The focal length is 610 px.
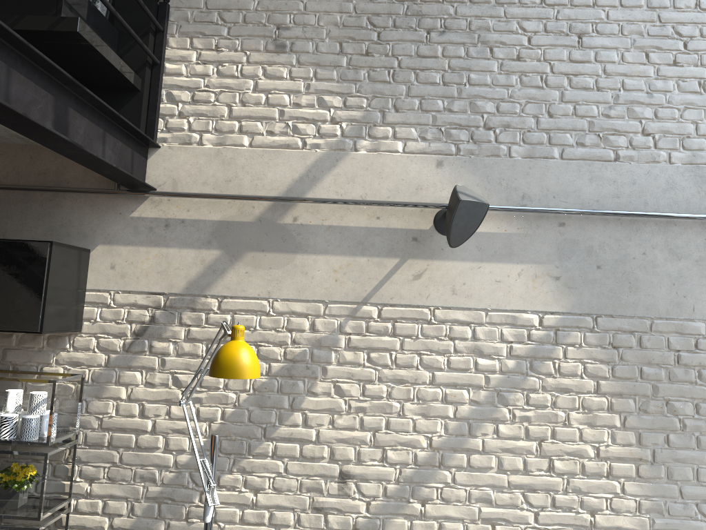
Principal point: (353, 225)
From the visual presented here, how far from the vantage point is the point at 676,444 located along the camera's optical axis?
294 centimetres

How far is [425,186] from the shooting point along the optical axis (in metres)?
3.16

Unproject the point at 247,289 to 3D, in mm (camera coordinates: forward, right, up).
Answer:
(3115, -537, -327)

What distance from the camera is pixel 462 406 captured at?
2999mm

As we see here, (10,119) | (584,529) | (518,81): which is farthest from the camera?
(518,81)

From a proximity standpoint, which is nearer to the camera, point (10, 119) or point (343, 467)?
point (10, 119)

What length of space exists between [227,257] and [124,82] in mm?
1017

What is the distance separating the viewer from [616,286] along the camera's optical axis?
305 centimetres

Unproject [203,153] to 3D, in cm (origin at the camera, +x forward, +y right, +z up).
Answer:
(323, -79, 38)

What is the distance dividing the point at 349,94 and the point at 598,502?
2370 mm

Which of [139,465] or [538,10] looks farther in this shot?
[538,10]

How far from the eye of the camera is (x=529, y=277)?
308 cm

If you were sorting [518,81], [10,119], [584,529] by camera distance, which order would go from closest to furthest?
[10,119]
[584,529]
[518,81]

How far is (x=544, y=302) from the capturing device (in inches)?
120

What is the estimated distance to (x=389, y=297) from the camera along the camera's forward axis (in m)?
3.08

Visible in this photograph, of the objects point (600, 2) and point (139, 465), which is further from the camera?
point (600, 2)

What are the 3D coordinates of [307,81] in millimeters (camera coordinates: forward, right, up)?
(3272, -242, 773)

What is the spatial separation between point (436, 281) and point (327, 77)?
1.22 m

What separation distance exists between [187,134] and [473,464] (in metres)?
2.22

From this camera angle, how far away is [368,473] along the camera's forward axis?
2.97 metres

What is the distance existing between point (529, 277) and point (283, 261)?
4.09ft

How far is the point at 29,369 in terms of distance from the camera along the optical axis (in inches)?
122

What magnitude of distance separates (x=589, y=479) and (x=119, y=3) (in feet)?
11.1
